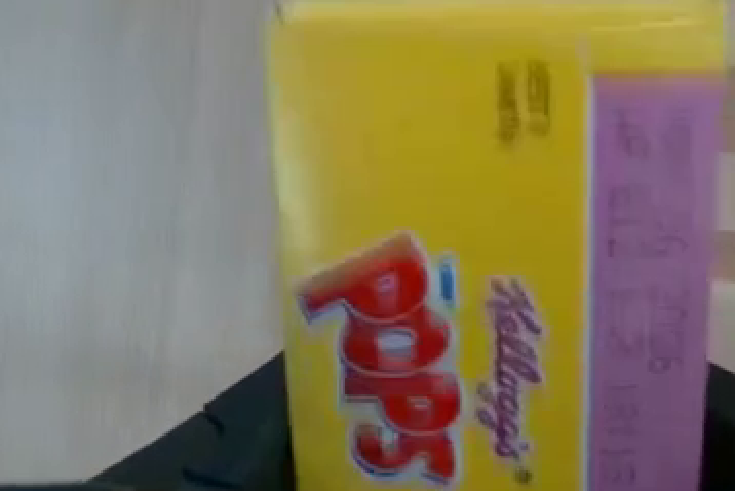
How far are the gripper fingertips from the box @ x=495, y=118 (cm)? 5.7
